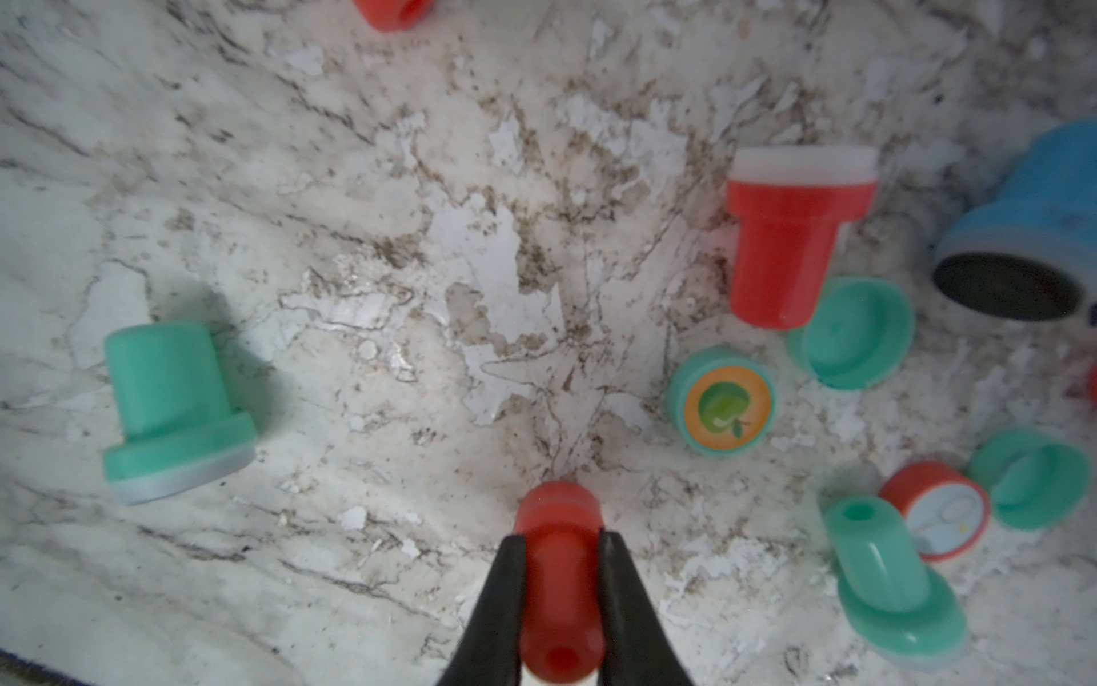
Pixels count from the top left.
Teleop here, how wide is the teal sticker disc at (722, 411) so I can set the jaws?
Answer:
2.6 centimetres.
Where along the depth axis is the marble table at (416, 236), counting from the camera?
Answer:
9.3 centimetres.
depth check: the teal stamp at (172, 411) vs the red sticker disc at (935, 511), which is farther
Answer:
The red sticker disc.
